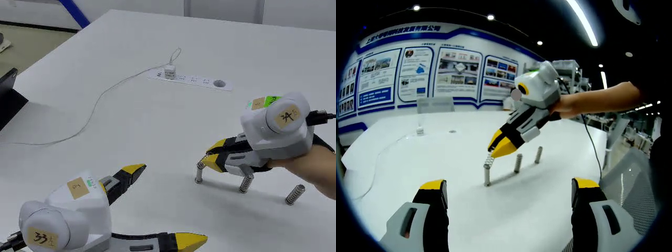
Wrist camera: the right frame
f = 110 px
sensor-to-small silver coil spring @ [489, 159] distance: 0.213 meters
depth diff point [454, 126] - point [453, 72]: -1.194 meters
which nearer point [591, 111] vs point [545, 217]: point [545, 217]
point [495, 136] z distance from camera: 0.225 meters
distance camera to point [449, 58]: 1.625 meters
